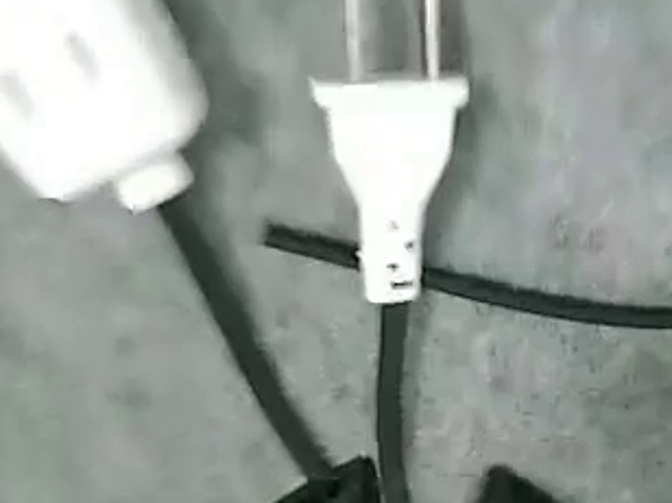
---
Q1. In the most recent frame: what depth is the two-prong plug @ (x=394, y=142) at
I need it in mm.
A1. 162 millimetres.

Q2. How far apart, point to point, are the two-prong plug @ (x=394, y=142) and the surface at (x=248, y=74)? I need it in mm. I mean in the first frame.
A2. 29 millimetres.

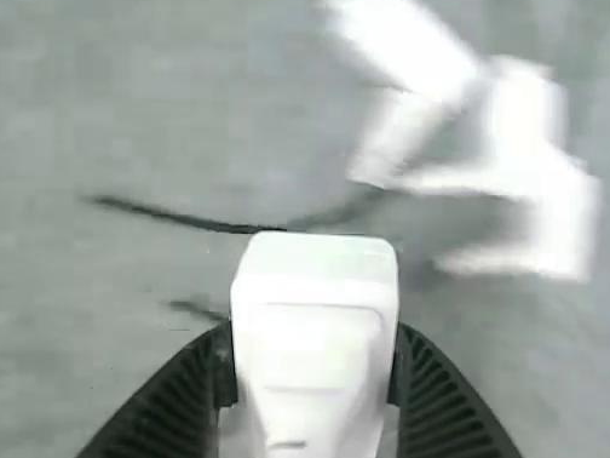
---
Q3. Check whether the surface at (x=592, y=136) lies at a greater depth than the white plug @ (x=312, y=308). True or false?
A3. True.

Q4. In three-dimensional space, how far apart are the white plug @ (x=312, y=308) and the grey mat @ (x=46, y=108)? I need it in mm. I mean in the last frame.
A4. 141 millimetres.

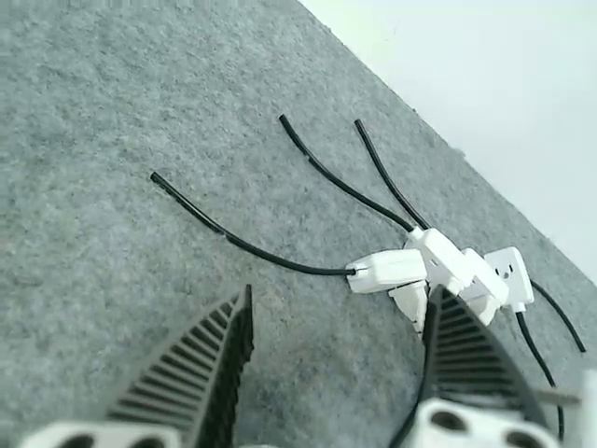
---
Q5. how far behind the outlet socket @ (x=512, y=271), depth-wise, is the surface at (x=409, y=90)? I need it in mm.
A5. 72 millimetres.

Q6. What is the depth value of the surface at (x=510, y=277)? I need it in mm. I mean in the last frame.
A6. 371 millimetres.

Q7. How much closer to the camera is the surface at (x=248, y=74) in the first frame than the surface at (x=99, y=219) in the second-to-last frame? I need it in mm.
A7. 40 millimetres.

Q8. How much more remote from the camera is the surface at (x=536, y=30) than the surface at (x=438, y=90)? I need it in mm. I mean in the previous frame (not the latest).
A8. 37 millimetres.

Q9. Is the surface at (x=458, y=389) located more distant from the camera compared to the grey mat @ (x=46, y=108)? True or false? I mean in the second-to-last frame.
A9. False.

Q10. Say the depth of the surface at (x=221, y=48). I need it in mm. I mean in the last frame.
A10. 297 millimetres.

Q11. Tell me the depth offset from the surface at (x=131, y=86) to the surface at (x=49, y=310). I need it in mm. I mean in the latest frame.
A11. -71 millimetres.

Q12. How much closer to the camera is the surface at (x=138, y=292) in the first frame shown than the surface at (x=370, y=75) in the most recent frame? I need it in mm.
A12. 242 millimetres.

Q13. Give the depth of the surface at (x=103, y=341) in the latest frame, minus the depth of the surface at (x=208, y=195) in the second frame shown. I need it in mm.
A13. -55 millimetres.

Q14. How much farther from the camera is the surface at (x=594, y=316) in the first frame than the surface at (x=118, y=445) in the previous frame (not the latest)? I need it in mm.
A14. 91 millimetres.

